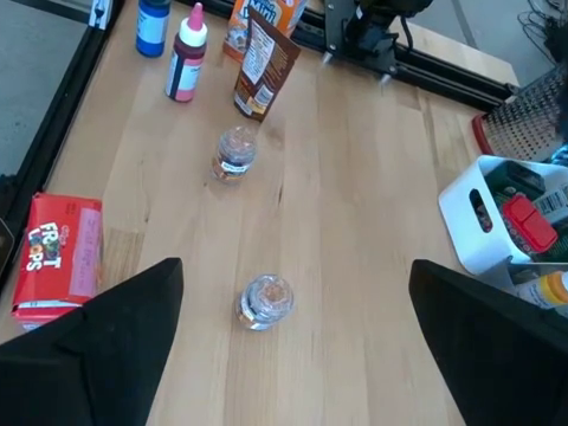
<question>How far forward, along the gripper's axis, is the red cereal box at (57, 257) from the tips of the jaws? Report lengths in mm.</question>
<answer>96 millimetres from the fingertips.</answer>
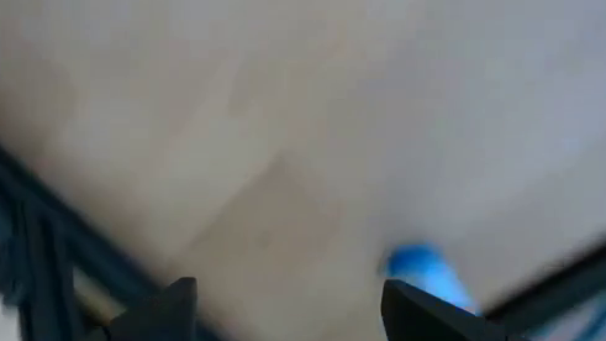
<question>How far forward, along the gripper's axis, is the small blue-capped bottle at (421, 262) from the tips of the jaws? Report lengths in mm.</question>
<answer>85 millimetres from the fingertips.</answer>
